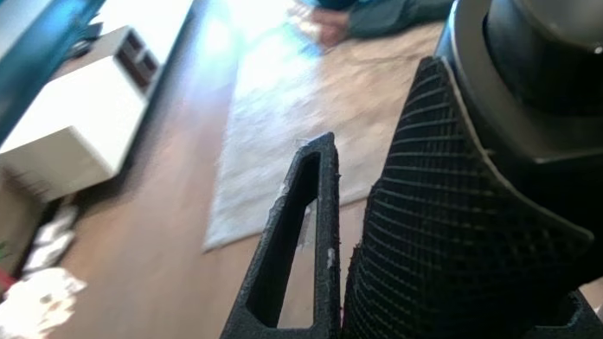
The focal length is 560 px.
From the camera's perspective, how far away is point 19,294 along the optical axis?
87.91 inches

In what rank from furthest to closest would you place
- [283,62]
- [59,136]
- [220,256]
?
[283,62], [59,136], [220,256]

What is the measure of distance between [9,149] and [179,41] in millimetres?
1647

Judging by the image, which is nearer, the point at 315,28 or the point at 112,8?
the point at 315,28

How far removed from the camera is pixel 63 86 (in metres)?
2.766

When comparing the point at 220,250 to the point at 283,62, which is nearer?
the point at 220,250

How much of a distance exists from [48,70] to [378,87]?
72.09 inches

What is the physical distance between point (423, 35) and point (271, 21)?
1.230 meters

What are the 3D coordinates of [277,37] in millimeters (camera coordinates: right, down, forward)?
(-131, -739, 3178)

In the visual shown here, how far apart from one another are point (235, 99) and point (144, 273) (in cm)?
106.3

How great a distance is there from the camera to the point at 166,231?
7.333 feet

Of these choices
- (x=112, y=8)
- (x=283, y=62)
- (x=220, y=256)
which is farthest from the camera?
(x=112, y=8)

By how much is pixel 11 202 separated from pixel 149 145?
2.193 feet

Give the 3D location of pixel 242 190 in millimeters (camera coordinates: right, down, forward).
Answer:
(-225, 84, 2207)

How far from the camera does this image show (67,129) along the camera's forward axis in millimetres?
2406

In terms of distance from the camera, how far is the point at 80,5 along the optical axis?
350.9cm

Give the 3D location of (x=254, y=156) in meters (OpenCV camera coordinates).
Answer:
(-0.190, -0.054, 2.351)

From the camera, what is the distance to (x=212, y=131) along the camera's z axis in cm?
269.7

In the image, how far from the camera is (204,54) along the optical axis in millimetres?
3480

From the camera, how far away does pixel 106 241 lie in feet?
7.836

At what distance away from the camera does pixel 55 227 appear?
2.569 meters

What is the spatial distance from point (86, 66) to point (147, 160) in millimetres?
571

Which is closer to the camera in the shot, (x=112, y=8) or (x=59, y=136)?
(x=59, y=136)
